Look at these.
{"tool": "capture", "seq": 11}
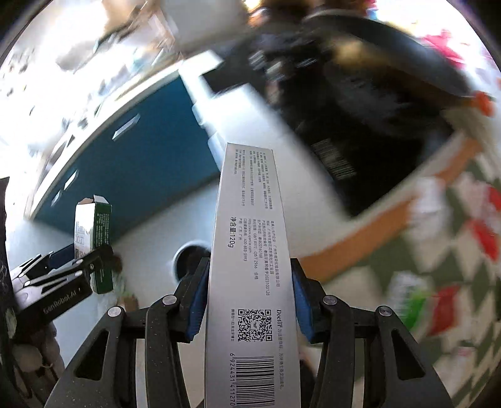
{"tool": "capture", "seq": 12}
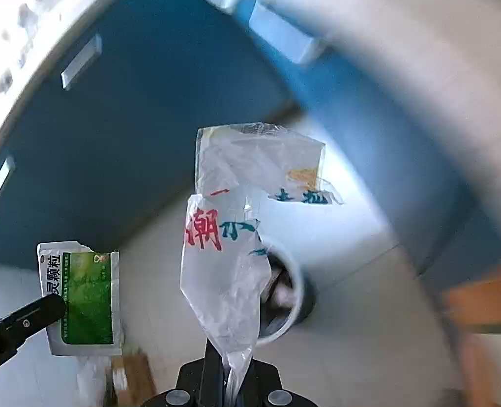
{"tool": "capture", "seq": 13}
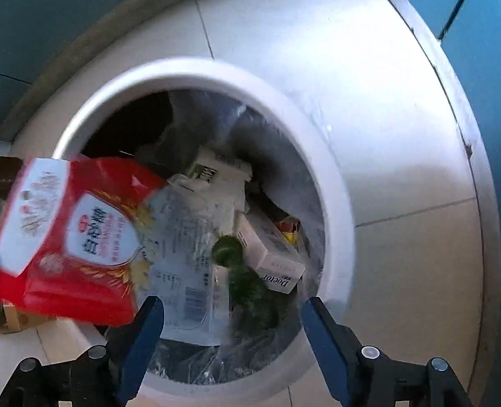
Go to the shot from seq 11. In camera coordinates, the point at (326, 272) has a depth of 206 mm.
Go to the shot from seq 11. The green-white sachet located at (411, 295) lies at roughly 166 mm from the camera.
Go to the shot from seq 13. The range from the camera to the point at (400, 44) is 331 mm.
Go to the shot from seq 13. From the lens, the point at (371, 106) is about 351 mm away.
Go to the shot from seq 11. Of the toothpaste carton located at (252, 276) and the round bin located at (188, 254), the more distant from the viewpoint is the round bin.
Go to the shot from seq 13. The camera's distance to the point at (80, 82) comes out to 531 mm.
